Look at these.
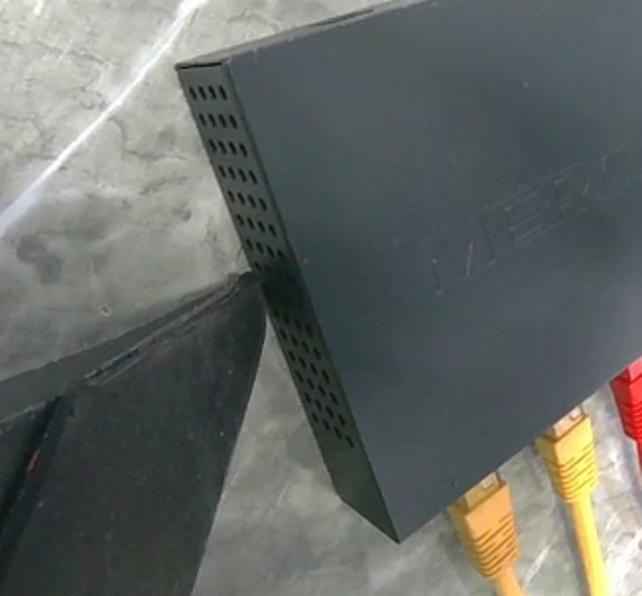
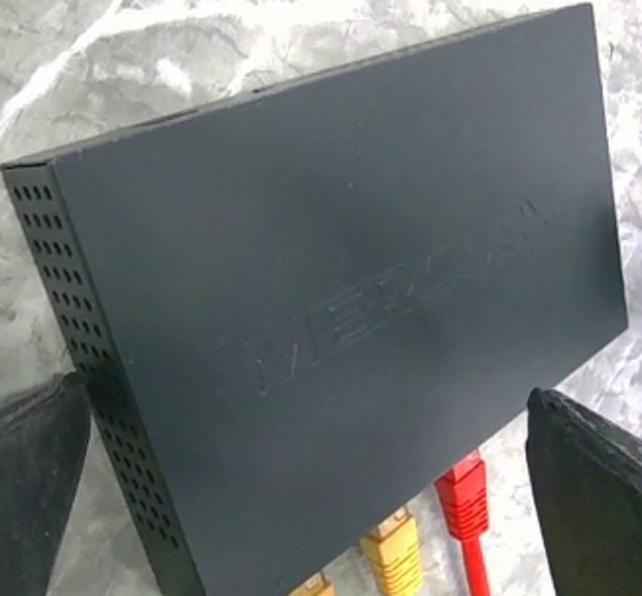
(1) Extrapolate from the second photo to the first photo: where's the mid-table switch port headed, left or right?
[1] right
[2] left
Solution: [1] right
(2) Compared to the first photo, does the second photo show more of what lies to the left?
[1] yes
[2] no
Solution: [2] no
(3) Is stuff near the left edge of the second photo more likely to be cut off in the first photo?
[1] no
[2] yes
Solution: [1] no
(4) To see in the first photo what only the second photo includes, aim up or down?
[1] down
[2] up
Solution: [2] up
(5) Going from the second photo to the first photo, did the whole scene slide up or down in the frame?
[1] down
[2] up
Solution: [2] up
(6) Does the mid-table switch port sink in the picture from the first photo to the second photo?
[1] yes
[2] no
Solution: [1] yes
